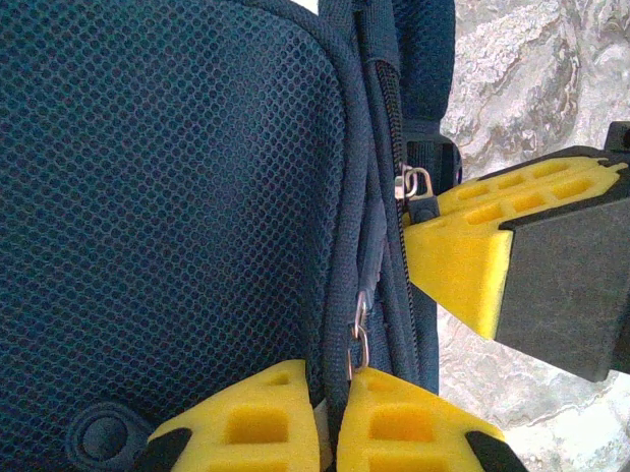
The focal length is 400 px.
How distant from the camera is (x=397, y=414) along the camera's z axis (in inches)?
2.74

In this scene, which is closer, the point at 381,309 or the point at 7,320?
the point at 7,320

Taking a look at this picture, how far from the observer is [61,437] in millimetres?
84

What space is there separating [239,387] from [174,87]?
0.211 ft

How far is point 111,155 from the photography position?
84 millimetres

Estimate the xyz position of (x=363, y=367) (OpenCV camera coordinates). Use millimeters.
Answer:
(10, 28, 85)

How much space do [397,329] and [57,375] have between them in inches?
3.18

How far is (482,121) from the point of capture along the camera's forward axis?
250mm

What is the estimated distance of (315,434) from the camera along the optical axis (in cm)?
6.1

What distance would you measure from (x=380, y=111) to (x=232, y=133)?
0.044 m

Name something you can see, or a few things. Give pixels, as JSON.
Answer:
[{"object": "honeycomb mesh panel", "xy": [166, 177]}, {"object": "small metal ring", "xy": [361, 339]}]

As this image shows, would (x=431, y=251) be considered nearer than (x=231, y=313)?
No

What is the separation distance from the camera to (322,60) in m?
0.090

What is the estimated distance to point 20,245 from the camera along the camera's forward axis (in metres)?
0.079

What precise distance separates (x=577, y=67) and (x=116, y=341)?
0.351 metres

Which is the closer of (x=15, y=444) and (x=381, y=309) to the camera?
(x=15, y=444)

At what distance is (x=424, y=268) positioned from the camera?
0.124 meters

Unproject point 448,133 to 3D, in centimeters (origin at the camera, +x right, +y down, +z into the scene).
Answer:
(7.9, -6.1, 23.6)
